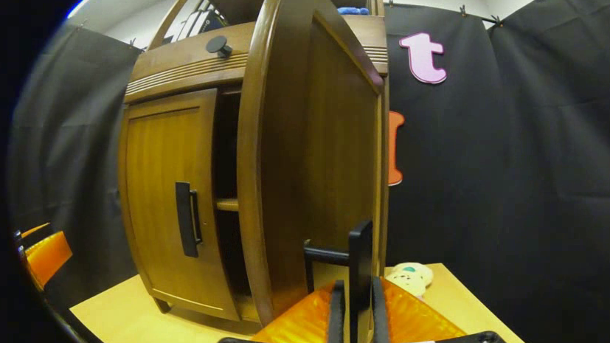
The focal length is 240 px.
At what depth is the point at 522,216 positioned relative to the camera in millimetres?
607

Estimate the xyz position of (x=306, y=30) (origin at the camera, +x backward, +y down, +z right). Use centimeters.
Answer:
(-14.3, -11.5, -0.5)

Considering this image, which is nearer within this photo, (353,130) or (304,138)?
(304,138)

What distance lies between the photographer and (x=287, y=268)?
131 mm

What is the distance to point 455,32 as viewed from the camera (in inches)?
31.48

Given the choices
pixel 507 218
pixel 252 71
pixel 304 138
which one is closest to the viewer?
pixel 252 71

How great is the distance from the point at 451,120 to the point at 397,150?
27.5 cm

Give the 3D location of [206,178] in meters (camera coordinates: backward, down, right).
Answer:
(-0.390, 0.012, -0.174)

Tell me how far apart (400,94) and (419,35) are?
383mm

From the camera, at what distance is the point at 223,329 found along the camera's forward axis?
0.449 meters

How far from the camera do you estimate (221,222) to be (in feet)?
1.369

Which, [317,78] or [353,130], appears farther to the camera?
[353,130]

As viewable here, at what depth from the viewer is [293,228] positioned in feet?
0.460

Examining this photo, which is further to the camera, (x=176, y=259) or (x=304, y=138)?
(x=176, y=259)

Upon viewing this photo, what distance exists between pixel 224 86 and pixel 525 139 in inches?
41.12

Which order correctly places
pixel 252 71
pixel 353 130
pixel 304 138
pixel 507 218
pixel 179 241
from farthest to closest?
pixel 507 218 → pixel 179 241 → pixel 353 130 → pixel 304 138 → pixel 252 71

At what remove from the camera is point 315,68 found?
16.3 centimetres

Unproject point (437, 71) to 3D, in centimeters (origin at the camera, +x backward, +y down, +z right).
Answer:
(-82.4, -50.7, 54.9)

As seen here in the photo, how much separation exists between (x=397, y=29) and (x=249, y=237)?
118.9cm

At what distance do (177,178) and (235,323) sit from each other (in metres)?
0.438

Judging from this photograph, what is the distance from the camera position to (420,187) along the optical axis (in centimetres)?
84.6

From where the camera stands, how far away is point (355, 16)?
342 mm

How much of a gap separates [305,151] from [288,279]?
93 mm
